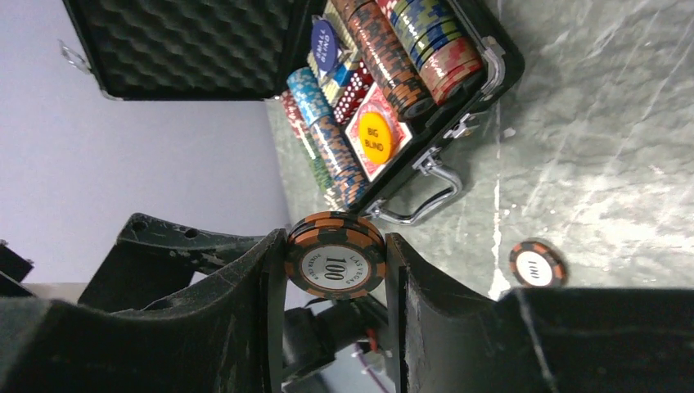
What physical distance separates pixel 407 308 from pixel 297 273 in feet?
0.190

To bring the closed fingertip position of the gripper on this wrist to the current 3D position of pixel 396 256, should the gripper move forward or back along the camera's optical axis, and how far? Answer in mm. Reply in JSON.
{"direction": "back", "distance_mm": 29}

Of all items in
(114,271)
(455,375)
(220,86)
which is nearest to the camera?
(455,375)

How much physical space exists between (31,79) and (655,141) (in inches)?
28.07

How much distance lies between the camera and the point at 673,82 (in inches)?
6.46

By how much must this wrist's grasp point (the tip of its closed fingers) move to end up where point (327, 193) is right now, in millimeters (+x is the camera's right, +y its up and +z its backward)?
(-25, 20, -276)

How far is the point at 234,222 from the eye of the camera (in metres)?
0.707

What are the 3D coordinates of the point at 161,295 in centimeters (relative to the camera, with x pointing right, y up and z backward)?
(-11.4, -6.0, -21.0)

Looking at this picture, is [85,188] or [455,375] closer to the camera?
[455,375]

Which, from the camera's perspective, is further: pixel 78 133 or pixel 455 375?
pixel 78 133

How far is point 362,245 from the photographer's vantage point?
134mm

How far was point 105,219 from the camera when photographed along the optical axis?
1.940ft

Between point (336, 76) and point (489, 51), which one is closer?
point (489, 51)

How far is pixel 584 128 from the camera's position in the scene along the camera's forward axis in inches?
7.97

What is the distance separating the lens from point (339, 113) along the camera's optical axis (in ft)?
1.259

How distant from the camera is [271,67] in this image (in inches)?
17.71

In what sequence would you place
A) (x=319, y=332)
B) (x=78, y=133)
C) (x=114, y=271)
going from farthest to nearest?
(x=78, y=133) → (x=319, y=332) → (x=114, y=271)

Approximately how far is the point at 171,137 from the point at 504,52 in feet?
1.895

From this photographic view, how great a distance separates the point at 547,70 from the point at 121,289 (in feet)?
0.918

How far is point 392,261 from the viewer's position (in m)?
0.130

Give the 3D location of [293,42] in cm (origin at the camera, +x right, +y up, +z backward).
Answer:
(-6.8, 17.1, -39.8)

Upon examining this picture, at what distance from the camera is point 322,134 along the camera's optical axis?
0.396 metres

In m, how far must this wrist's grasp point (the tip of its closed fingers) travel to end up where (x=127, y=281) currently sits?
0.141

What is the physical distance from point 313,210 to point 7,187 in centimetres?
45.3

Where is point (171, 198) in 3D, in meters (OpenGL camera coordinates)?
(-0.328, -0.007, -0.637)

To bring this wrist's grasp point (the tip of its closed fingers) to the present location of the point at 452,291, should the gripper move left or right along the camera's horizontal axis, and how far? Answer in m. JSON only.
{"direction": "right", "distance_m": 0.028}

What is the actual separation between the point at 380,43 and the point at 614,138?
16.7 centimetres
